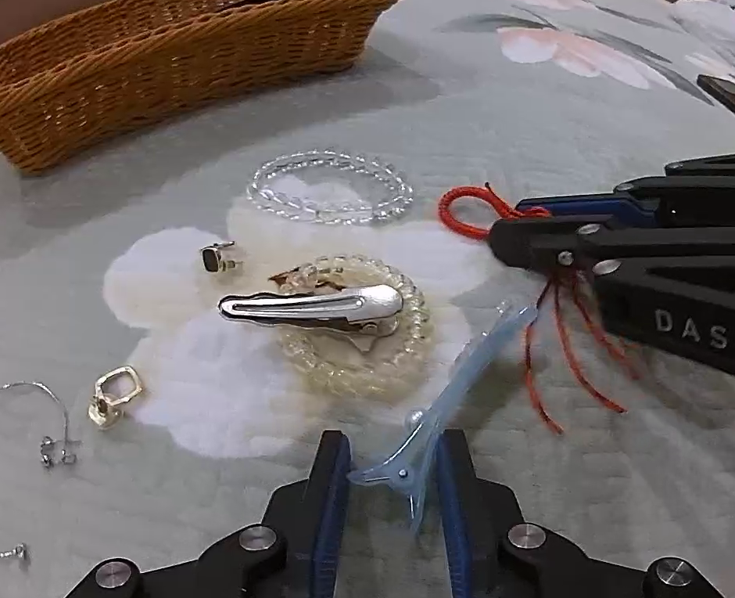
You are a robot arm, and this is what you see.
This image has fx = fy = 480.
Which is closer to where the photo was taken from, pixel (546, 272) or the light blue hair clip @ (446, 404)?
Closer: the light blue hair clip @ (446, 404)
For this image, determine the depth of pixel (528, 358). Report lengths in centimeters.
14.9 cm from the camera.
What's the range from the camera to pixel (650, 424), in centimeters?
Roughly 13.0 cm from the viewpoint.
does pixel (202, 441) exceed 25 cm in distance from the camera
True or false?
false
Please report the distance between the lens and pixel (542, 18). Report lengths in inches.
18.6 in from the camera.
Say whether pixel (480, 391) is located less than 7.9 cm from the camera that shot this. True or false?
false
